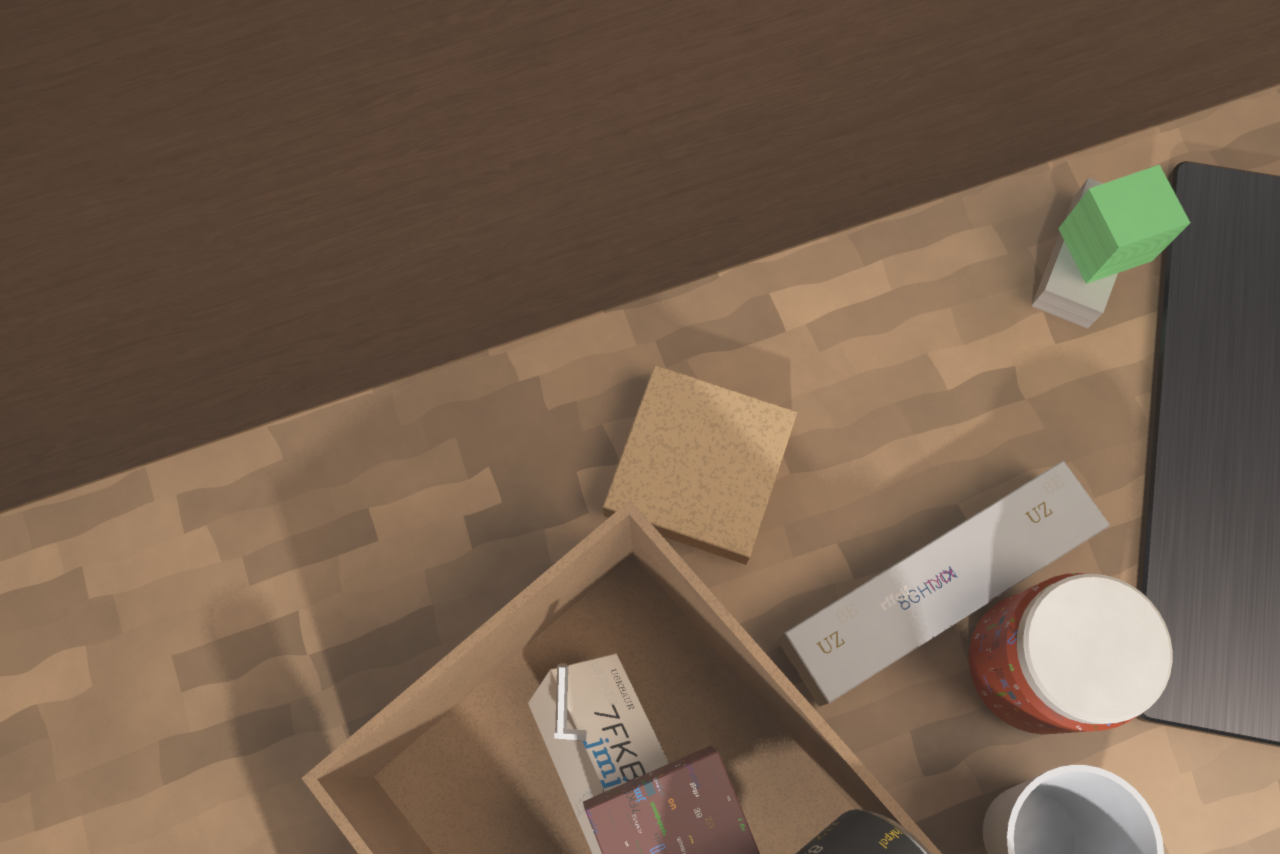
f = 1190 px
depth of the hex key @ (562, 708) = 0.599 metres
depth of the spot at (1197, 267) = 0.730 metres
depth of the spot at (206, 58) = 1.848 metres
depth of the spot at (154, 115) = 1.822 metres
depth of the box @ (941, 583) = 0.651 metres
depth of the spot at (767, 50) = 1.842 metres
